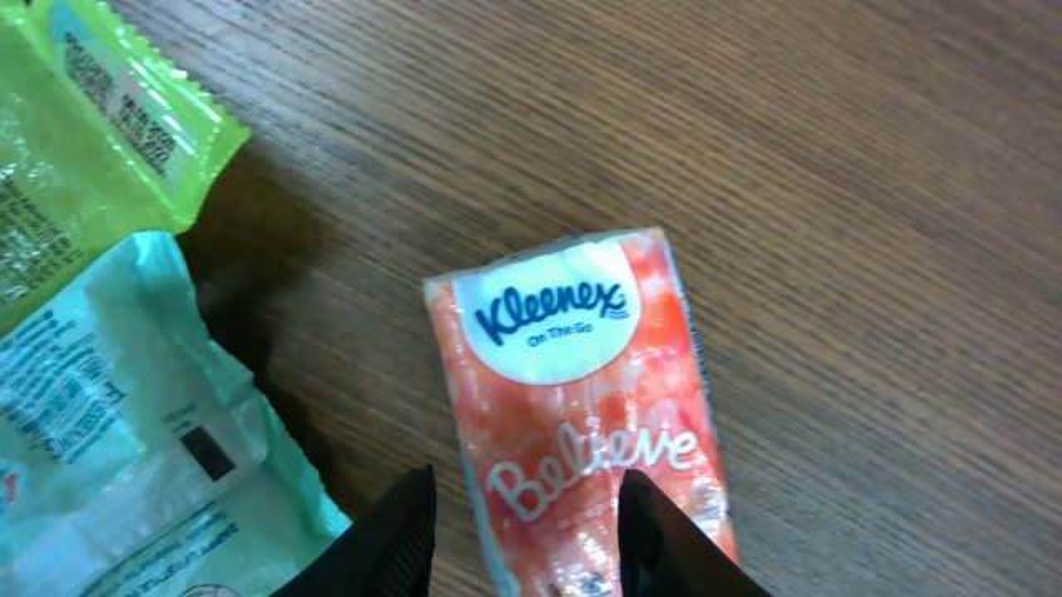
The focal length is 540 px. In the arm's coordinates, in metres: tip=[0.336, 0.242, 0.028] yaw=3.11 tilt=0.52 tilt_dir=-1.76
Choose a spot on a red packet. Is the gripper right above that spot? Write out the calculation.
Red packet: at (573, 359)
Going straight down, the gripper lands at: (520, 482)
Error right in the image ≈ 0.010 m
Error up in the image ≈ 0.024 m
Image right, in the arm's axes = (cos(yaw), sin(yaw)) = (cos(3.11), sin(3.11)) = (-1.000, 0.032)
Image up, in the arm's axes = (-sin(yaw), cos(yaw)) = (-0.032, -1.000)
Move = error right * image right + error up * image up = 0.010 * (-1.000, 0.032) + 0.024 * (-0.032, -1.000) = (-0.011, -0.024) m
Goal = tip + move = (0.336, 0.242) + (-0.011, -0.024) = (0.325, 0.218) m
Distance to move = sqrt((-0.011)^2 + (-0.024)^2) = 0.026 m
Lined up (within 0.02 m)? 0.026 >= 0.02, so no
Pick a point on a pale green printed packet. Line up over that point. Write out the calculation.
Pale green printed packet: at (163, 498)
Going straight down, the gripper lands at: (520, 482)
Error right in the image ≈ -0.064 m
Error up in the image ≈ -0.001 m
Image right, in the arm's axes = (cos(yaw), sin(yaw)) = (cos(3.11), sin(3.11)) = (-1.000, 0.032)
Image up, in the arm's axes = (-sin(yaw), cos(yaw)) = (-0.032, -1.000)
Move = error right * image right + error up * image up = -0.064 * (-1.000, 0.032) + (-0.001) * (-0.032, -1.000) = (0.064, -0.001) m
Goal = tip + move = (0.336, 0.242) + (0.064, -0.001) = (0.400, 0.241) m
Distance to move = sqrt(0.064^2 + (-0.001)^2) = 0.064 m
Already lined up (within 0.02 m)? 0.064 >= 0.02, so no
